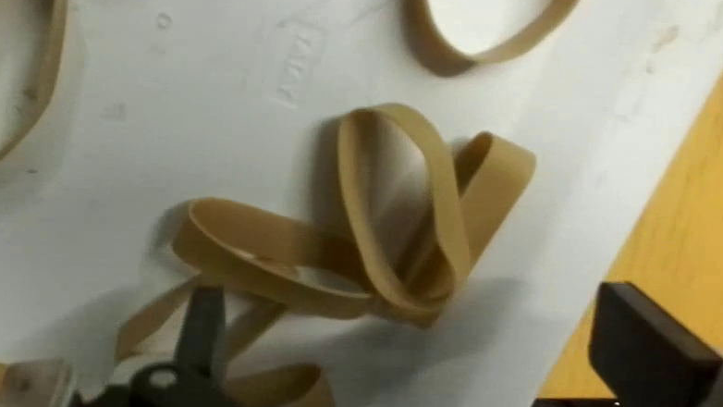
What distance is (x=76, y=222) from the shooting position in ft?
0.573

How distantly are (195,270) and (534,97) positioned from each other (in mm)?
101

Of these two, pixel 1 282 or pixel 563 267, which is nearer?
pixel 1 282

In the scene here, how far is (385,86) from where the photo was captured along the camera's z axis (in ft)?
0.577

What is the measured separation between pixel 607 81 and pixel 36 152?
0.484ft

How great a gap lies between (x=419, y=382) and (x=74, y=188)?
4.50 inches

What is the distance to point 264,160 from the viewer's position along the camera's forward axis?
0.582 ft

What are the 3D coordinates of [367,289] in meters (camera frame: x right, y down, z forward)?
(0.001, 0.023, 0.182)

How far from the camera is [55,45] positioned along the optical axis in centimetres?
15.4

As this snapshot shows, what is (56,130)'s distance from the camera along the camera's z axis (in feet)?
0.546

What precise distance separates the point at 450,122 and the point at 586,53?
0.037 m

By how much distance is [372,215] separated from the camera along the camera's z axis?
7.32 inches

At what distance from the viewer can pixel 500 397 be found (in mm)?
210

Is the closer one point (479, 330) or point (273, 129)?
point (273, 129)

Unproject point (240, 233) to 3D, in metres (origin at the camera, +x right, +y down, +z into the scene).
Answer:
(-0.032, 0.008, 0.178)

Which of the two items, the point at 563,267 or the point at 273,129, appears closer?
the point at 273,129

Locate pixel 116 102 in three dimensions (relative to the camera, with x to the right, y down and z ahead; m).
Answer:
(-0.062, -0.026, 0.167)

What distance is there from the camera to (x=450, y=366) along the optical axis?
8.06 inches

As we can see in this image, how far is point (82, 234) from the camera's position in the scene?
0.577 feet

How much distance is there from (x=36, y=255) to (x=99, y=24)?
0.211ft

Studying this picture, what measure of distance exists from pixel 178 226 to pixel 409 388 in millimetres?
85
